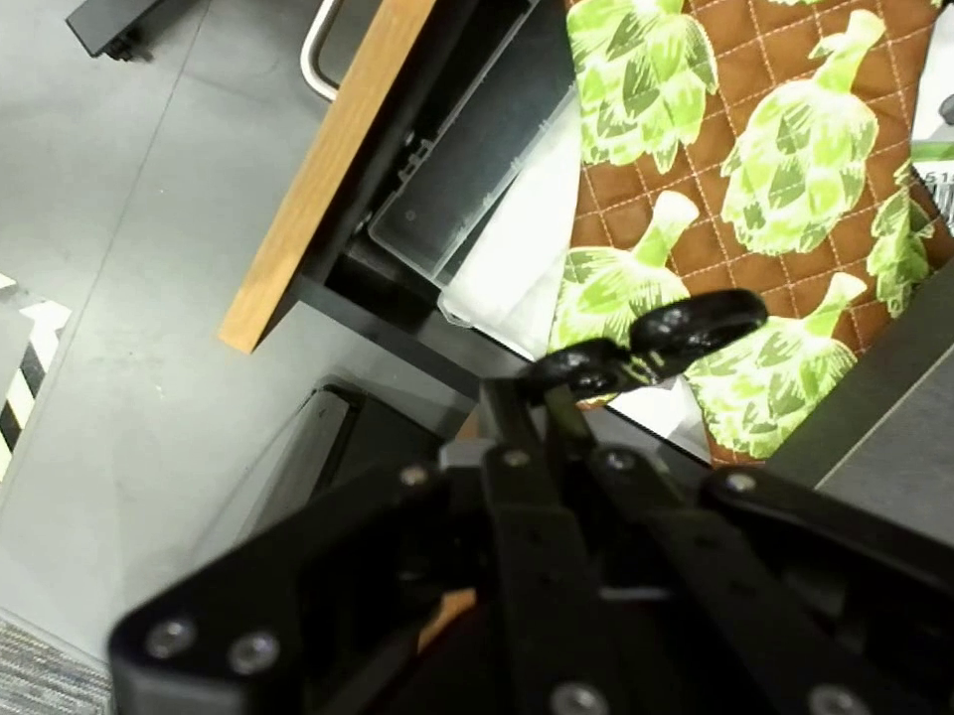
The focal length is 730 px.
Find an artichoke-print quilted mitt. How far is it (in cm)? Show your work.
Pixel: (717, 208)
Edges: (572, 231), (945, 231)
Apparent size = 945 − 572 = 373 px
Actual size ≈ 17.8 cm
Depth = focal length × actual size ÷ apparent size = 730 × 17.8 ÷ 373 = 34.8 cm
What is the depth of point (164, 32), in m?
1.082
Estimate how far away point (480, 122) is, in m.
0.368
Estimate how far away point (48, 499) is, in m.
1.414
